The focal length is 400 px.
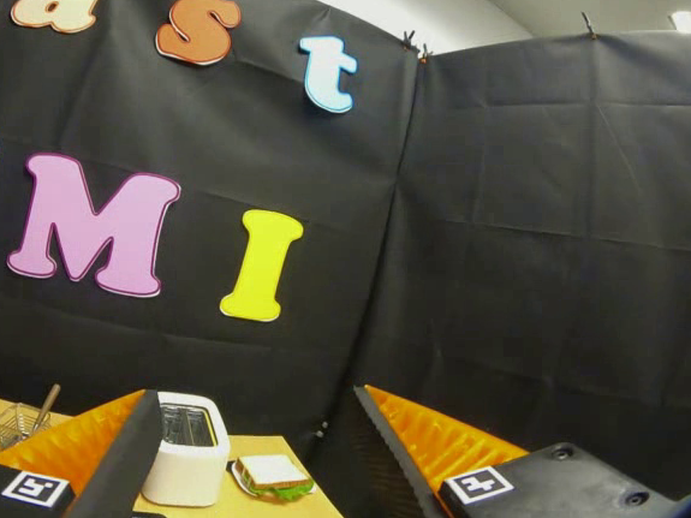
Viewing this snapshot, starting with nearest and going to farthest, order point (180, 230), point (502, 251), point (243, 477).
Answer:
1. point (243, 477)
2. point (180, 230)
3. point (502, 251)

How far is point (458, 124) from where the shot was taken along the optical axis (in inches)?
45.69

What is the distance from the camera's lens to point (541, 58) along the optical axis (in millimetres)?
1020

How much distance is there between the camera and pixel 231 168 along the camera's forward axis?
904mm

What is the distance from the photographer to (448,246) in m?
1.083

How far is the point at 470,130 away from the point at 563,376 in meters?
0.852

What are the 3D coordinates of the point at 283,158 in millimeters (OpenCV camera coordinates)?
(-161, -305, 987)

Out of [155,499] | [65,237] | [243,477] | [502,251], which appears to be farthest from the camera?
[502,251]

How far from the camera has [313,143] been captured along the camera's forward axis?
1.043 metres

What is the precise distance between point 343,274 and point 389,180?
1.217 feet

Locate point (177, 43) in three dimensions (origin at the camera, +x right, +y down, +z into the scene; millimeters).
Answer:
(-415, -645, 795)

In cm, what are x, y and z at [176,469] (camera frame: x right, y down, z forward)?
(-21.8, 35.6, 44.4)

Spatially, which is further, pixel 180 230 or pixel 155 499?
pixel 180 230

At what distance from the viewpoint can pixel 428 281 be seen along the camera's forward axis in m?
1.094

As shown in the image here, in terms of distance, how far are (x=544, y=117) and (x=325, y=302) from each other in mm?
911

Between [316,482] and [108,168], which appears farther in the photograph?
[316,482]

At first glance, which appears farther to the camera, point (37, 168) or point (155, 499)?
point (37, 168)

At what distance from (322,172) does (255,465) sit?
84.7cm

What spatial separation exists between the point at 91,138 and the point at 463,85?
1.176 meters

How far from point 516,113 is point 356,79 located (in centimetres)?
53.0

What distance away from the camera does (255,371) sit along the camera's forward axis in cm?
99.6

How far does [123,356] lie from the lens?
0.798 meters

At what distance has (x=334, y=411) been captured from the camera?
1141mm
